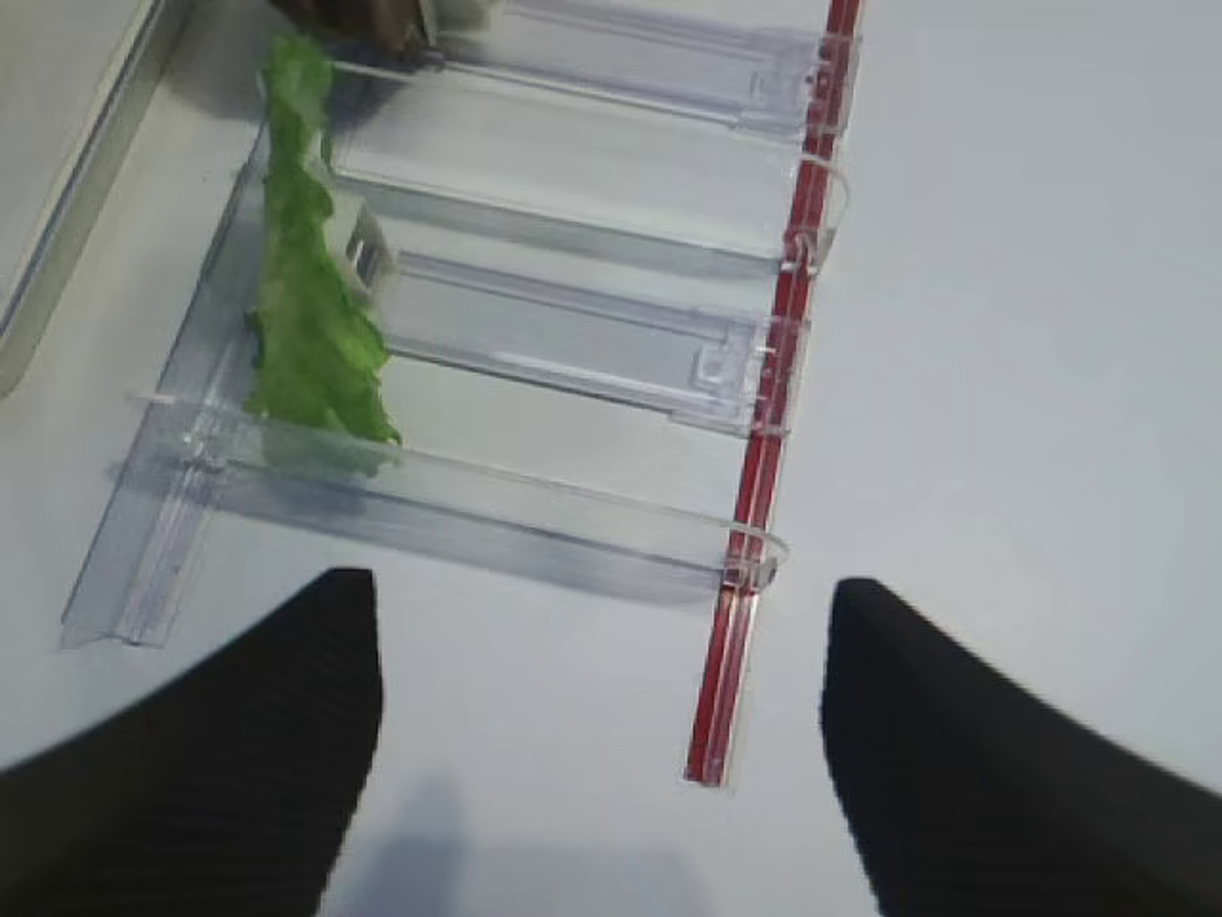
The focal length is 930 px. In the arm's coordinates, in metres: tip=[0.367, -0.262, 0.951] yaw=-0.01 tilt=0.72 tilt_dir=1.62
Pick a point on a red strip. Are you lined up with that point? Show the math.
Red strip: pixel (753, 499)
Spot straight below the gripper: (638, 694)
Error right in the image ~ 0.035 m
Error up in the image ~ 0.057 m
Image right, in the arm's axes = (cos(yaw), sin(yaw)) = (cos(-0.01), sin(-0.01)) = (1.000, -0.010)
Image up, in the arm's axes = (-sin(yaw), cos(yaw)) = (0.010, 1.000)
Move = error right * image right + error up * image up = 0.035 * (1.000, -0.010) + 0.057 * (0.010, 1.000) = (0.036, 0.057) m
New position = tip + move = (0.367, -0.262) + (0.036, 0.057) = (0.403, -0.205) m
Distance to move = sqrt(0.036**2 + 0.057**2) = 0.067 m
Lined up (within 0.02 m)? 0.067 >= 0.02, so no
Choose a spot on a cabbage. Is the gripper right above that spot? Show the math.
Cabbage: pixel (304, 287)
Spot straight below the gripper: (638, 694)
Error right in the image ~ -0.076 m
Error up in the image ~ 0.087 m
Image right, in the arm's axes = (cos(yaw), sin(yaw)) = (cos(-0.01), sin(-0.01)) = (1.000, -0.010)
Image up, in the arm's axes = (-sin(yaw), cos(yaw)) = (0.010, 1.000)
Move = error right * image right + error up * image up = -0.076 * (1.000, -0.010) + 0.087 * (0.010, 1.000) = (-0.075, 0.088) m
New position = tip + move = (0.367, -0.262) + (-0.075, 0.088) = (0.292, -0.174) m
Distance to move = sqrt((-0.075)**2 + 0.088**2) = 0.116 m
Lined up (within 0.02 m)? 0.116 >= 0.02, so no
